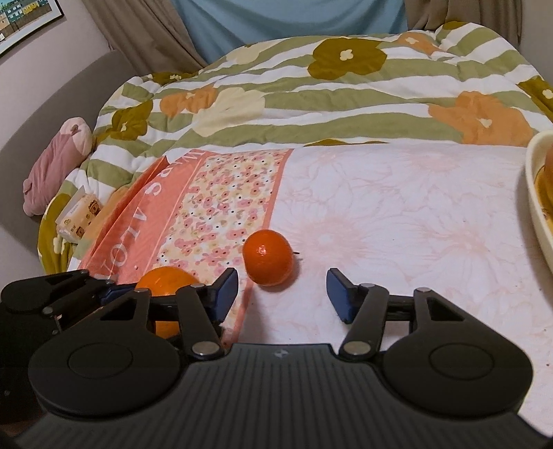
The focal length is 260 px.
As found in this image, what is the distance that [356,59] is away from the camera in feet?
2.15

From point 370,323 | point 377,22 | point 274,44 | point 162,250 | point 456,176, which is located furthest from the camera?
point 377,22

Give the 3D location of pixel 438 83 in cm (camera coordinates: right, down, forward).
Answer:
(41.2, -33.8, 51.4)

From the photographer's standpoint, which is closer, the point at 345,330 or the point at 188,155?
the point at 345,330

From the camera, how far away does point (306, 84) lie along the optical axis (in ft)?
2.26

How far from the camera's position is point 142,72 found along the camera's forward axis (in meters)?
1.22

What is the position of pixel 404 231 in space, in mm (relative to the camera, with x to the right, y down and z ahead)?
(90, 12, 170)

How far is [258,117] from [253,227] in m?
0.52

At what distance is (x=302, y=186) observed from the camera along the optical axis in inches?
8.88

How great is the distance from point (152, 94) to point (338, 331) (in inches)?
47.52

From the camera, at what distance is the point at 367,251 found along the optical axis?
17.1 cm

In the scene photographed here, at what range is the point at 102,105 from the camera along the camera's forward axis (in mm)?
956

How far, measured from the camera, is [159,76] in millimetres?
1081

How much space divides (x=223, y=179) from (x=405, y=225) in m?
0.18

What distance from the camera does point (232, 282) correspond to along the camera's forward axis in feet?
0.42

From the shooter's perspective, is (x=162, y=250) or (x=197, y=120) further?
(x=197, y=120)

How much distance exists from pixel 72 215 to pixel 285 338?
2.304 ft

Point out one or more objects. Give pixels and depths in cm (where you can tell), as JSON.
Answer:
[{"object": "flowered quilt", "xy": [311, 104], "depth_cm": 62.2}, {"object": "small tangerine", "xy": [268, 258], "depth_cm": 15.8}, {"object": "pink soft toy", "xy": [55, 169]}, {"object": "tissue packet", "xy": [78, 218], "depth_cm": 55.9}, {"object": "large orange", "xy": [166, 282], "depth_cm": 14.1}]
